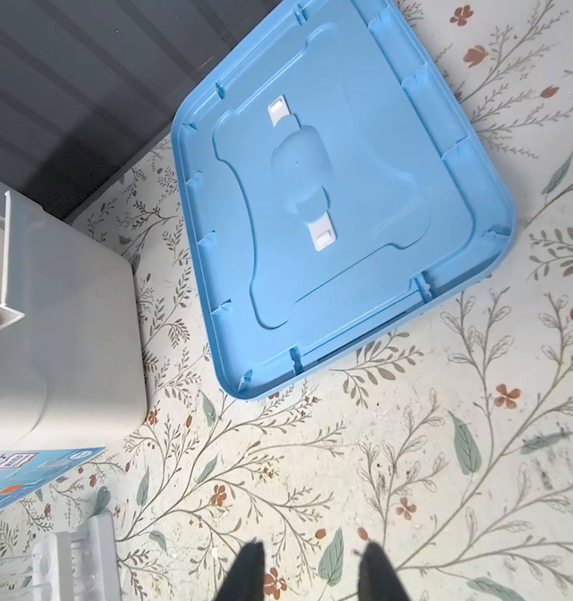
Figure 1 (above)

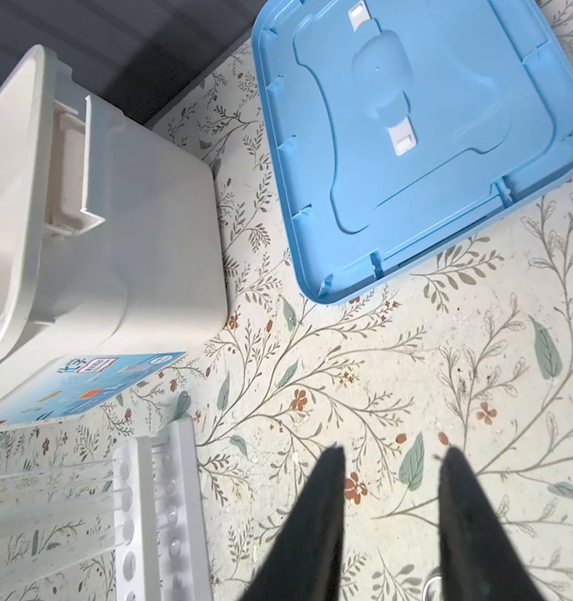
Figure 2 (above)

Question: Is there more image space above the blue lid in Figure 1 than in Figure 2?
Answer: yes

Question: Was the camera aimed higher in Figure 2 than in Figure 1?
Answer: no

